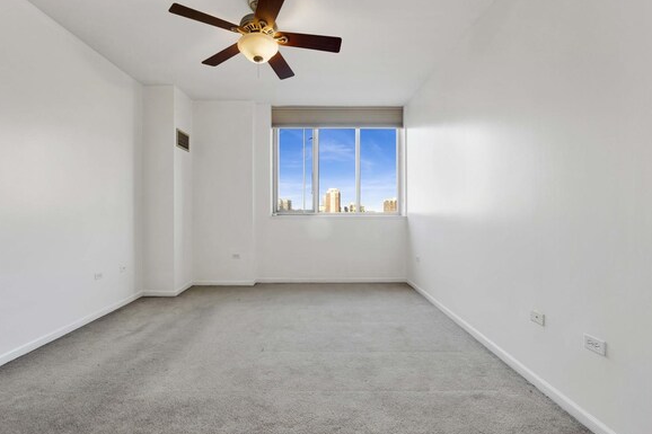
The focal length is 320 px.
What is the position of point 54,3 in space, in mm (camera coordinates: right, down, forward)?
(-2142, -1681, 2468)

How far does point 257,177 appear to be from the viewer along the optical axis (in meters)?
4.92

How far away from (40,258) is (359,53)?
3408 millimetres

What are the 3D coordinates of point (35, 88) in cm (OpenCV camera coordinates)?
(-232, -103, 250)

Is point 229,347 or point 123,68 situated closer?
point 229,347

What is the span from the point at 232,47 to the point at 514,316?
2873 millimetres

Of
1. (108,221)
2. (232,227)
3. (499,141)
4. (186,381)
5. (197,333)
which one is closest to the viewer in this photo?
(186,381)

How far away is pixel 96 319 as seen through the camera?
10.6 feet

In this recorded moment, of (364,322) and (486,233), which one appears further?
(364,322)

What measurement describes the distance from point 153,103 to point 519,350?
4.67 metres

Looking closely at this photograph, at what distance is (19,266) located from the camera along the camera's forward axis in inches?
93.2

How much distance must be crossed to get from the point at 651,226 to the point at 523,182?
0.83m

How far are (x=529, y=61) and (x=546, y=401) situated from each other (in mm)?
2050

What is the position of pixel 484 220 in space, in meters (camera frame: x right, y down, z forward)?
(1.29, 0.03, 2.68)

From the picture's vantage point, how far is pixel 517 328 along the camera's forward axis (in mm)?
2247

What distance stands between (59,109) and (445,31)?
347 cm

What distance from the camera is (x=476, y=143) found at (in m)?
2.81

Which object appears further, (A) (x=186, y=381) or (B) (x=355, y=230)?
(B) (x=355, y=230)

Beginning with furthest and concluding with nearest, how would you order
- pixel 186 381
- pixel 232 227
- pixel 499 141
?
pixel 232 227 → pixel 499 141 → pixel 186 381

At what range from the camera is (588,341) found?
1.67 meters

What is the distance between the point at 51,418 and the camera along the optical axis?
1653 mm

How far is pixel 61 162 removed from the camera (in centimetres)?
278

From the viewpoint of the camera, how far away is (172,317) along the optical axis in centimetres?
333
